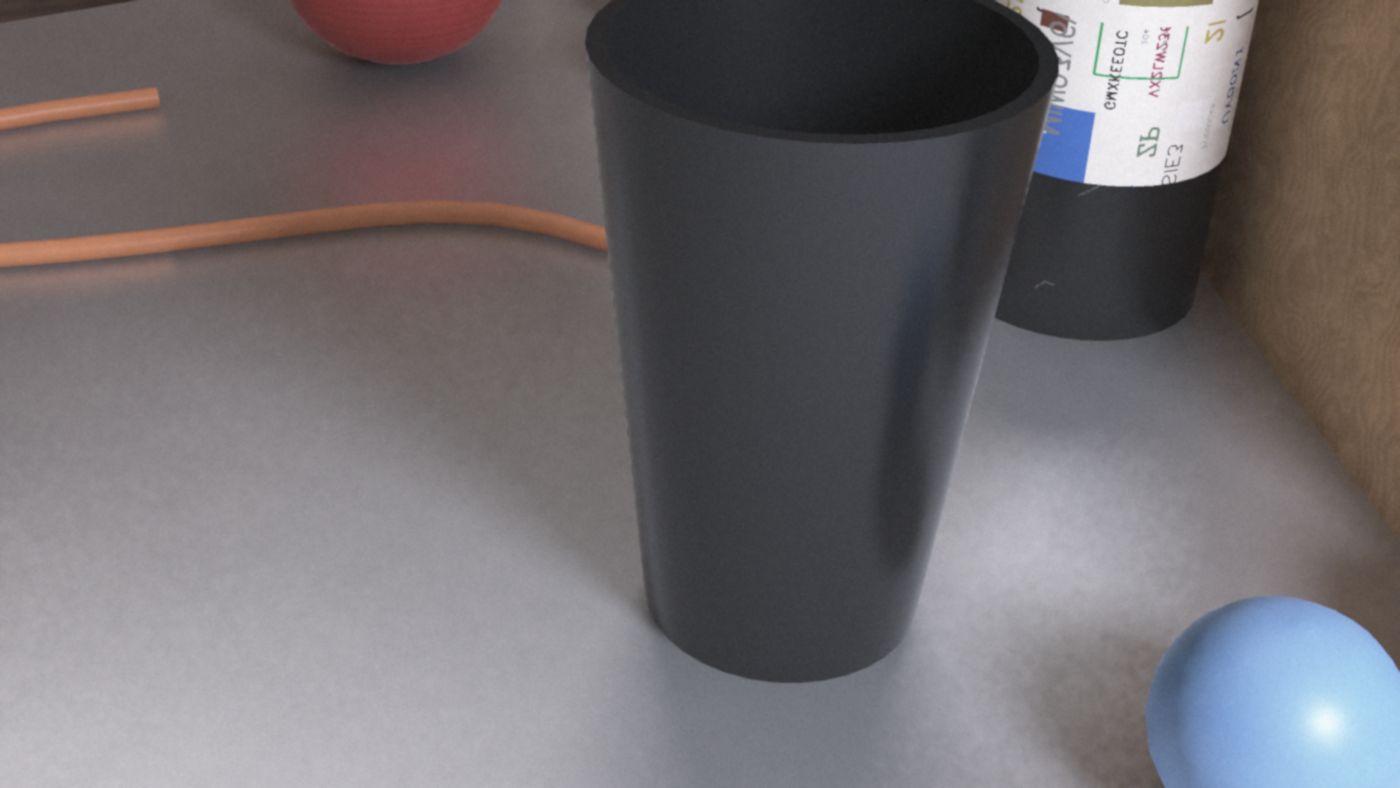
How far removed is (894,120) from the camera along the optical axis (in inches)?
12.07

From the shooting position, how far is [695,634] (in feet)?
1.015

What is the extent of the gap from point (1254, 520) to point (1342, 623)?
0.087m

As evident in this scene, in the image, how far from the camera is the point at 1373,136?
0.353 meters

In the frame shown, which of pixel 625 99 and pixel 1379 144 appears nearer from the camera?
pixel 625 99

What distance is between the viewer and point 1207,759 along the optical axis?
26.2cm

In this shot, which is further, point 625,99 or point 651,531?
point 651,531

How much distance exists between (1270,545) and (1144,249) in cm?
8.2

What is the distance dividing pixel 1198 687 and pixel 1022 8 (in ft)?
0.561

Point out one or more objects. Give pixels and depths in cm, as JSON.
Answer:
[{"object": "cup", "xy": [804, 299], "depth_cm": 25.7}]

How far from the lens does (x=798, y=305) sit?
0.847 ft

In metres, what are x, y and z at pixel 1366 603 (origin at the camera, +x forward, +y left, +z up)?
(0.333, -0.126, -0.040)

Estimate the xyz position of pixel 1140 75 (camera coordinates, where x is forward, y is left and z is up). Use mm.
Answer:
(374, -93, 68)

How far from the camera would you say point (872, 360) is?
266 millimetres

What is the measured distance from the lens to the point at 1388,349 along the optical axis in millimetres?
351

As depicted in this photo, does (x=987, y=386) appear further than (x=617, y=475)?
Yes

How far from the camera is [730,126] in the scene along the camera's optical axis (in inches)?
9.62

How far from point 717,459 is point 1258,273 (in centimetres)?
18.3
